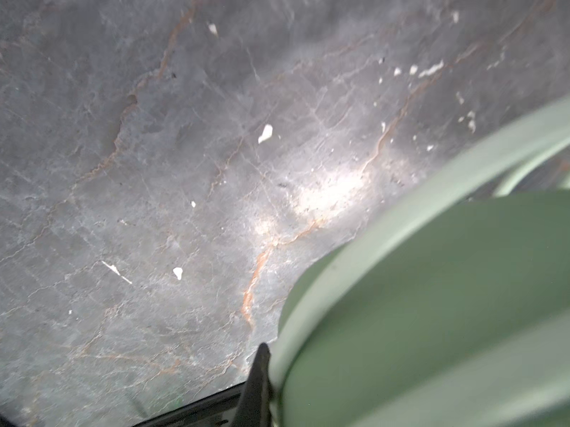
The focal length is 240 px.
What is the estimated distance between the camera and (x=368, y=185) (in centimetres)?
16.2

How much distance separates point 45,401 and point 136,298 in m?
0.175

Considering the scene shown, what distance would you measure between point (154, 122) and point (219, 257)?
0.094 metres

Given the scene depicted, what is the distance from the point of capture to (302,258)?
0.598ft

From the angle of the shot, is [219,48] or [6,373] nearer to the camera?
[219,48]

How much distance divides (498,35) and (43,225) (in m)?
0.295

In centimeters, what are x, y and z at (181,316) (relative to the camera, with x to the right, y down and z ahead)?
(-8.7, 8.2, 19.8)

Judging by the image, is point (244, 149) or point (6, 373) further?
point (6, 373)

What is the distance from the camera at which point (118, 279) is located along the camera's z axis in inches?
7.05

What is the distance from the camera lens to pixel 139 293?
0.186 meters

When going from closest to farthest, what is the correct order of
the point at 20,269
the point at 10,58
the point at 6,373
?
the point at 10,58 → the point at 20,269 → the point at 6,373

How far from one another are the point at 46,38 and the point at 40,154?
0.060 metres

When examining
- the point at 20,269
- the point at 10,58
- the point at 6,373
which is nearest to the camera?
the point at 10,58

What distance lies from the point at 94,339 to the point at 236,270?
143 mm

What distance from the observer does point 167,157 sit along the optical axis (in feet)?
0.476

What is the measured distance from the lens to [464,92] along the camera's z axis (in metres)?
0.143

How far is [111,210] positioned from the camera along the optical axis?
0.514 feet

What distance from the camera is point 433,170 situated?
6.34 inches

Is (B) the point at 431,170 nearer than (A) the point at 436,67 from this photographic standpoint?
No

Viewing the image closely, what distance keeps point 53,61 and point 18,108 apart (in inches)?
1.35

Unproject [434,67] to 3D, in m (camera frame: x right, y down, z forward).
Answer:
(0.083, -0.076, 0.136)

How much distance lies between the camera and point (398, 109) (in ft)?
0.472

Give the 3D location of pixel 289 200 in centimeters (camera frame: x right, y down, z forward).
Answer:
(0.3, -0.8, 16.3)
